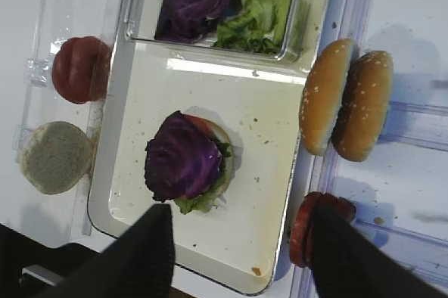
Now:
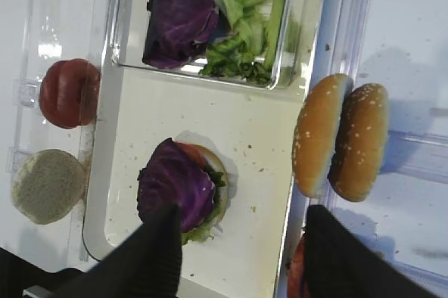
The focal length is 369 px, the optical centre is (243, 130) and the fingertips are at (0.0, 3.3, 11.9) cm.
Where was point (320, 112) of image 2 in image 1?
[328, 68]
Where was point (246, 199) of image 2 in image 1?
[250, 170]
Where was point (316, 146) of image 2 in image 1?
[324, 99]
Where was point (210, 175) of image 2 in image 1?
[216, 144]
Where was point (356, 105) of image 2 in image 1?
[362, 66]
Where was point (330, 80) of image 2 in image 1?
[338, 42]
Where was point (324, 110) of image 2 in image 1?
[332, 66]
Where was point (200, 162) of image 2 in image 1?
[208, 133]
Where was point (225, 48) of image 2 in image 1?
[236, 25]
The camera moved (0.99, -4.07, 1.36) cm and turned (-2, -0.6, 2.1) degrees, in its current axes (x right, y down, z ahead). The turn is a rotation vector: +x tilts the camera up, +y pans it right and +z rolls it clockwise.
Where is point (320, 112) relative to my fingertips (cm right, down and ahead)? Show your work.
In image 1: (328, 68)
Lens distortion: small
With the camera's turn undone = (328, 68) rotated by (2, 0.6, -2.1) degrees = (330, 51)
Disparity in y = 51 − 112 = -61 px
Pixels from centre = 51 − 130 = -79 px
Depth = (focal length × move down − pixels from centre × move ahead) ÷ disparity = (369 × (-4.07) − (-79) × 1.36) ÷ (-61) = (-1501.83 − (-107.44)) ÷ (-61) = -1394.39 ÷ (-61) = 22.9 cm
Right of the camera = (x − centre x) × depth ÷ focal length = (320 − 243) × 22.9 ÷ 369 = 4.8 cm
Down from the camera = (y − centre y) × depth ÷ focal length = (112 − 130) × 22.9 ÷ 369 = -1.1 cm
From the fingertips = (right, down, depth) − fingertips = (4.8, -1.1, 22.9) − (0.0, 3.3, 11.9) = (4.8, -4.4, 11.0) cm
Would closing now pinch that exact spot? no
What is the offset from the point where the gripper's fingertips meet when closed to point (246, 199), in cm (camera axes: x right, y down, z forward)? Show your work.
In image 1: (250, 170)
Lens distortion: small
With the camera's turn undone = (250, 170) rotated by (2, 0.6, -2.1) degrees = (255, 157)
Disparity in y = 157 − 199 = -42 px
Pixels from centre = 157 − 130 = 27 px
Depth = (focal length × move down − pixels from centre × move ahead) ÷ disparity = (369 × (-4.07) − 27 × 1.36) ÷ (-42) = (-1501.83 − 36.72) ÷ (-42) = -1538.55 ÷ (-42) = 36.6 cm
Right of the camera = (x − centre x) × depth ÷ focal length = (246 − 243) × 36.6 ÷ 369 = 0.3 cm
Down from the camera = (y − centre y) × depth ÷ focal length = (199 − 130) × 36.6 ÷ 369 = 6.8 cm
From the fingertips = (right, down, depth) − fingertips = (0.3, 6.8, 36.6) − (0.0, 3.3, 11.9) = (0.3, 3.5, 24.7) cm
Would closing now pinch that exact spot? no
